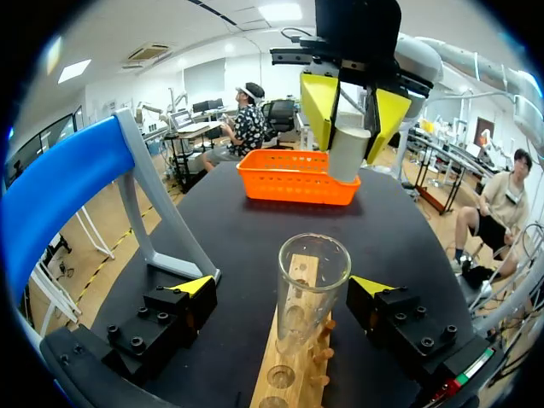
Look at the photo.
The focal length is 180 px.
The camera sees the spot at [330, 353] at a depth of 11.3 centimetres.
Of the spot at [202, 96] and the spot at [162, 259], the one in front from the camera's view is the spot at [162, 259].
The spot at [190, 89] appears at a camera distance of 467.7 centimetres.
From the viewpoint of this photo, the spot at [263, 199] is 46.0 centimetres away.
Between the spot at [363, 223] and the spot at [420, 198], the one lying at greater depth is the spot at [420, 198].
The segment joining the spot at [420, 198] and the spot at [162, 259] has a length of 268.6 centimetres.
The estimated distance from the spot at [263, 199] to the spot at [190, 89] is 628.7 centimetres.
